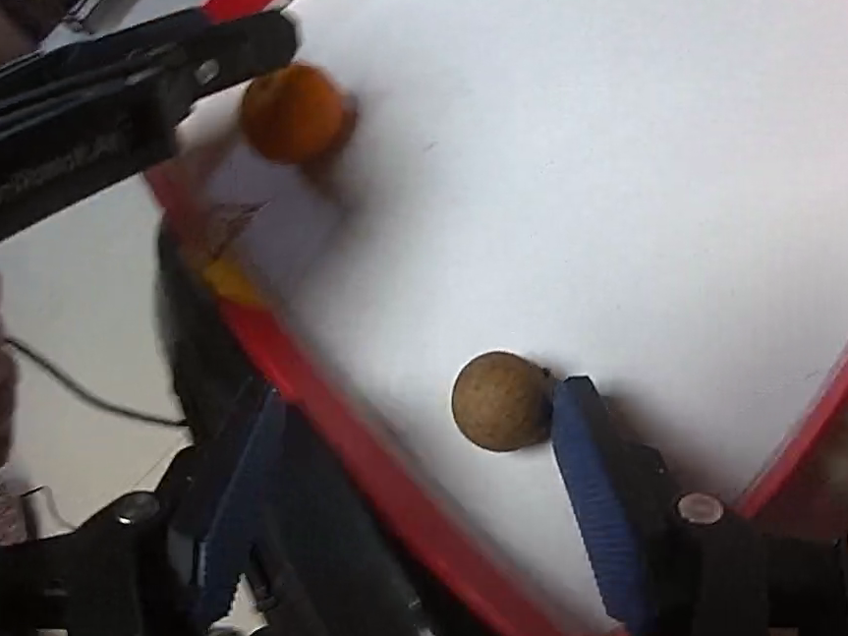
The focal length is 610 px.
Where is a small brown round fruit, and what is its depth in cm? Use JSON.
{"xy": [500, 403], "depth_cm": 11.8}
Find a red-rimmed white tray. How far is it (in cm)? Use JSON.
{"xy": [664, 57], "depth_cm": 15.9}
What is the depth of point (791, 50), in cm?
14.2
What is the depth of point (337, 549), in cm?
13.0
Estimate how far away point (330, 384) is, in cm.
15.6
